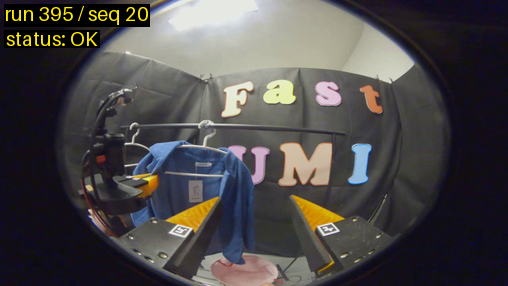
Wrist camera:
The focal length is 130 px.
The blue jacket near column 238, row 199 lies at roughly 429mm from the camera.
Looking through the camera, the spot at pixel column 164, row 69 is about 749mm away.
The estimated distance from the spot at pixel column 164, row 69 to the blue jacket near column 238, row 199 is 1358mm.
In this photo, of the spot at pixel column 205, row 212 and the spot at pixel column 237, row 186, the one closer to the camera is the spot at pixel column 205, row 212.
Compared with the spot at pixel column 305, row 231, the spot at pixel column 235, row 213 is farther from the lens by 343mm.
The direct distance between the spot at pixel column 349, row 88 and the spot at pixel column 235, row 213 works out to 1147mm.
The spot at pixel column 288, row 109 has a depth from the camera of 820mm.
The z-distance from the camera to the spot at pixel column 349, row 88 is 660mm.
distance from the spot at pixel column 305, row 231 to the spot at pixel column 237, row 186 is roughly 385mm
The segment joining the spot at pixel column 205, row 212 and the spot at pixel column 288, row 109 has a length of 851mm.
